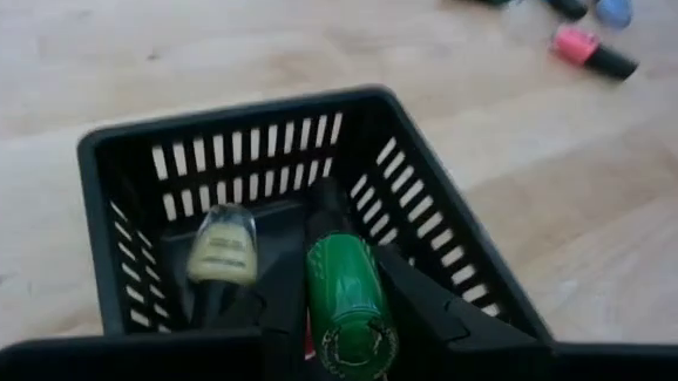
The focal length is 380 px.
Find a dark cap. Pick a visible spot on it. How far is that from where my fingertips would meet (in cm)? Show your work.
Where the fingertips would meet: at (340, 260), depth ≈ 11.0 cm
Dark cap: at (605, 61), depth ≈ 27.6 cm
Forward = object depth − fingertip depth = 27.6 − 11.0 = 16.6 cm
Right of the fingertips ≈ 21.0 cm
Down from the fingertips ≈ -11.6 cm
Total distance = √(forward² + right² + down²) = √(16.6² + 21.0² + (-11.6)²) = 29.2 cm
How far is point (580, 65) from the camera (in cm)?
28.8
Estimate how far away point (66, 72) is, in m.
0.193
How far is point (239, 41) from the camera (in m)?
0.230
